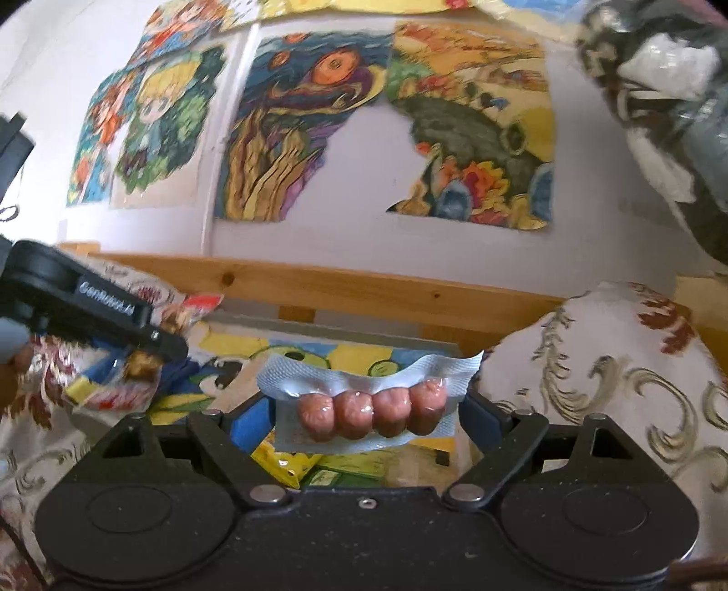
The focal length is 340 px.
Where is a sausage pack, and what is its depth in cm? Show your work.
Location: (327, 411)
Edges: (275, 405), (459, 403)
Apparent span = sqrt((459 - 275)^2 + (405 - 403)^2) = 184 px
Real span: about 6.7 cm
Distance from the camera = focal length * real span / apparent span = 340 * 6.7 / 184 = 12.4 cm
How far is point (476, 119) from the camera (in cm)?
43.0
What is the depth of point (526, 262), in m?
0.448
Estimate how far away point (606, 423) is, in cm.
7.5
